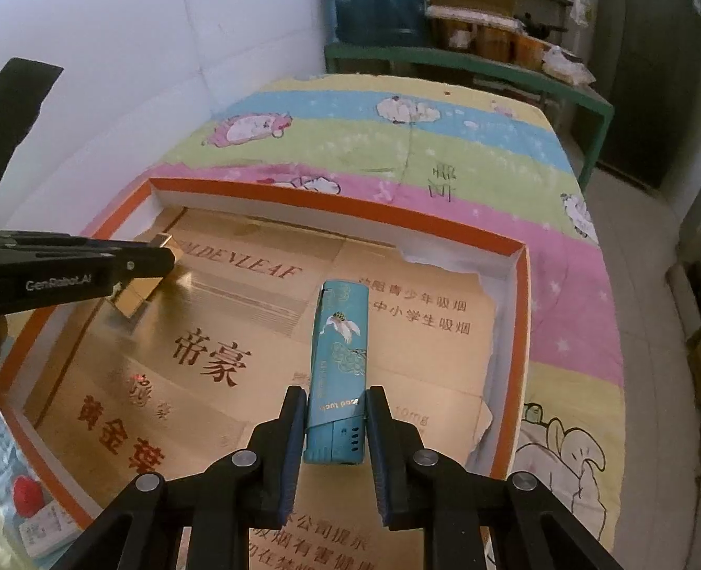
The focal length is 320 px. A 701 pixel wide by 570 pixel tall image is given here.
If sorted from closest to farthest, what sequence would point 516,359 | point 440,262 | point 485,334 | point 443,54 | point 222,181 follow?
point 516,359
point 485,334
point 440,262
point 222,181
point 443,54

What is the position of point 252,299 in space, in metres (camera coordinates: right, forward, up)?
(-0.057, 0.183, -0.008)

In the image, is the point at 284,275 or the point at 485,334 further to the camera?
the point at 284,275

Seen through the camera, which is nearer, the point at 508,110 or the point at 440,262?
the point at 440,262

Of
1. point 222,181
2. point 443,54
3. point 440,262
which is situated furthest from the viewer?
point 443,54

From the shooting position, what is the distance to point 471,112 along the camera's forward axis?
0.383 meters

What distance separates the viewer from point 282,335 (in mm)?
167

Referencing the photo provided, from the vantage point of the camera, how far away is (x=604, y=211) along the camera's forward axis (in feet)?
3.642

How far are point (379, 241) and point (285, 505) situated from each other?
6.63 inches

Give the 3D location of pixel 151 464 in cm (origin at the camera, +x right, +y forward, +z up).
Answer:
(-10.1, 12.3, -8.9)

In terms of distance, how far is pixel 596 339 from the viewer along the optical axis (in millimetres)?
163

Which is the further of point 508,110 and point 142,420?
point 508,110

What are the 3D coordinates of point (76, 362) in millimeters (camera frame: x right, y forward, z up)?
(-187, 157, -49)

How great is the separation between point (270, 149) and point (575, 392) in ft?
1.105

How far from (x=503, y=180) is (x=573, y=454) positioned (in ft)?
0.780

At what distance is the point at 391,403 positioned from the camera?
143 millimetres

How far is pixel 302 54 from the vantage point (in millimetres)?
629

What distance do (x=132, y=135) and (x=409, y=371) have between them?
40.7cm

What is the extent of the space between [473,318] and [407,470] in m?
0.116

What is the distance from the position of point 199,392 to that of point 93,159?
1.030ft

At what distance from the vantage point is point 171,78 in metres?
0.328

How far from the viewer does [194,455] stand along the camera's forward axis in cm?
12.7

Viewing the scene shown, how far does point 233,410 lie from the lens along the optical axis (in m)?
0.141
